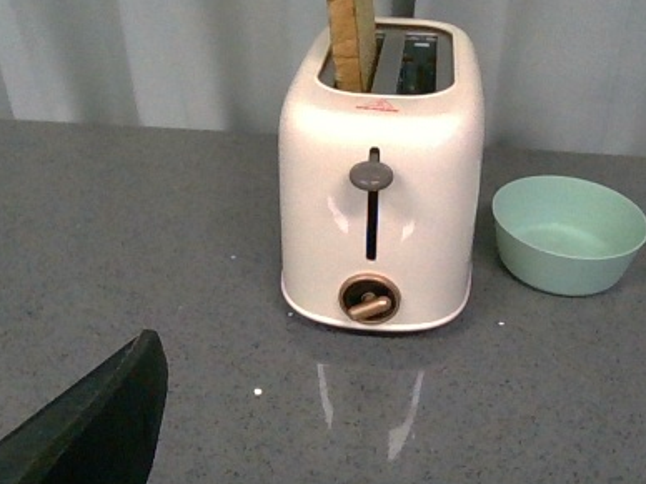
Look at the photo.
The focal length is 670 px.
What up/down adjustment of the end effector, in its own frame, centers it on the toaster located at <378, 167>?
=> Down 9 centimeters
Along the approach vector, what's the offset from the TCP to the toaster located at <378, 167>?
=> ~25 centimeters
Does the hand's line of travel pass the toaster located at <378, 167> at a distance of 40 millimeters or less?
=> Nope
